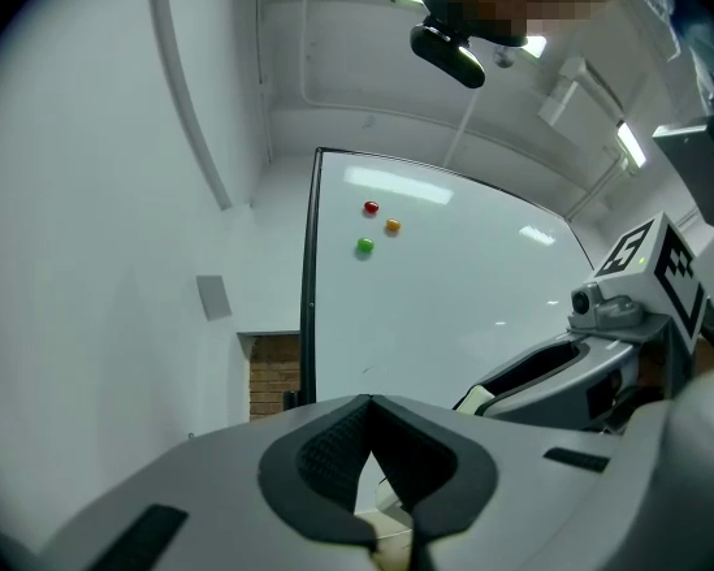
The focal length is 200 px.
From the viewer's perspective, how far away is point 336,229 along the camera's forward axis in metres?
0.346

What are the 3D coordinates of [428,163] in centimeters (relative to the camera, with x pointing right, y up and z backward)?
(72.7, 129.5, -182.4)

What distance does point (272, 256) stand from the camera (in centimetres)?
114.3

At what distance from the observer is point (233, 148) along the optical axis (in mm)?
978

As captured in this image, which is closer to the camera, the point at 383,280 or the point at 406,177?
the point at 383,280

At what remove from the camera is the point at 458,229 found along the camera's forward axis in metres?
0.406

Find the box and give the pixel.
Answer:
(392, 544)

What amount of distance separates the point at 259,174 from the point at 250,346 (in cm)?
131.5

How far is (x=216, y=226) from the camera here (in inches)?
38.77

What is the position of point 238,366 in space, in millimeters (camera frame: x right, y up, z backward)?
(-609, -400, -876)

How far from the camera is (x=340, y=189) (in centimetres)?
40.3

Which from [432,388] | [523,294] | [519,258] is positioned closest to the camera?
[432,388]

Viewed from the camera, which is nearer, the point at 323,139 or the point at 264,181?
the point at 264,181

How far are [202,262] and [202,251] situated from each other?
5.3cm

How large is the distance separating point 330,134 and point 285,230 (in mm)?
1071

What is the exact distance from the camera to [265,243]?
117.8cm

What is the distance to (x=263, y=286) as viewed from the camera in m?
1.052

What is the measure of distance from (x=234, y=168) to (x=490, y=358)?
1.506m
